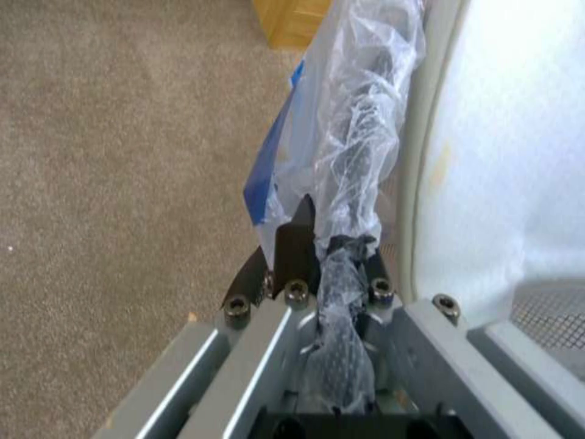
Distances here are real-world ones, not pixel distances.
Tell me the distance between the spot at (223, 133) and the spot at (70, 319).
32.6 centimetres

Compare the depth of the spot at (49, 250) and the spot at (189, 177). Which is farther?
The spot at (189, 177)

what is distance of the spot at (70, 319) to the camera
36.0 centimetres

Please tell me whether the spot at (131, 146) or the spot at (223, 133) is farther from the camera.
The spot at (223, 133)

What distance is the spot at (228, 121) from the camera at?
57.4 centimetres

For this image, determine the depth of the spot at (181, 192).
48.1 centimetres

